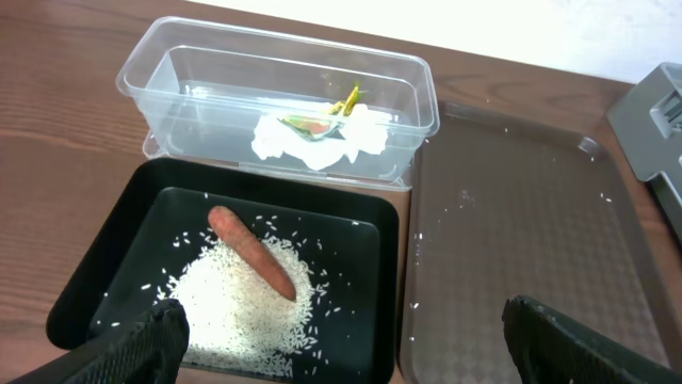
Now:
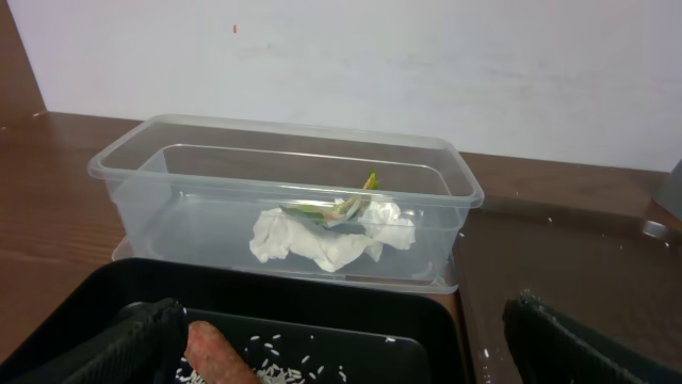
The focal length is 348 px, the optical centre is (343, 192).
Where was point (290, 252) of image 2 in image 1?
[284, 153]
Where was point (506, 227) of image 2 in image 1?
[466, 135]
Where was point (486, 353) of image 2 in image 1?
[420, 236]
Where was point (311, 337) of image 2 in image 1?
[299, 219]
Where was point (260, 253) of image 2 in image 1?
[260, 152]
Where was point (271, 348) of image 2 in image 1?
[270, 225]
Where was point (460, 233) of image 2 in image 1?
[426, 141]
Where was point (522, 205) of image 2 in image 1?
[487, 114]
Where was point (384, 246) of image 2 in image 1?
[359, 152]
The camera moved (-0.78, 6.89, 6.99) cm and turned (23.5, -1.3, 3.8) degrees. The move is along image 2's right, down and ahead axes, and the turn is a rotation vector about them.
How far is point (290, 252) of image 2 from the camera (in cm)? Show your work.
Match in image 1: (284, 153)
Lens distortion: small
With the camera's turn undone = (284, 153) rotated by (-23.5, 1.3, -3.8) degrees = (292, 303)
Disparity in y = 303 − 252 = 51 px
Pixels from centre = 303 − 192 = 111 px
Depth = (focal length × move down − pixels from centre × move ahead) / disparity = (348 × 6.89 − 111 × 6.99) / 51 = (2397.72 − 775.89) / 51 = 1621.83 / 51 = 31.8 cm
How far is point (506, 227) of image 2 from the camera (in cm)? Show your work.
Match in image 1: (466, 135)
Lens distortion: small
With the camera's turn undone = (466, 135) rotated by (-23.5, 1.3, -3.8) degrees = (477, 271)
Disparity in y = 271 − 227 = 44 px
Pixels from centre = 271 − 192 = 79 px
Depth = (focal length × move down − pixels from centre × move ahead) / disparity = (348 × 6.89 − 79 × 6.99) / 44 = (2397.72 − 552.21) / 44 = 1845.51 / 44 = 41.9 cm
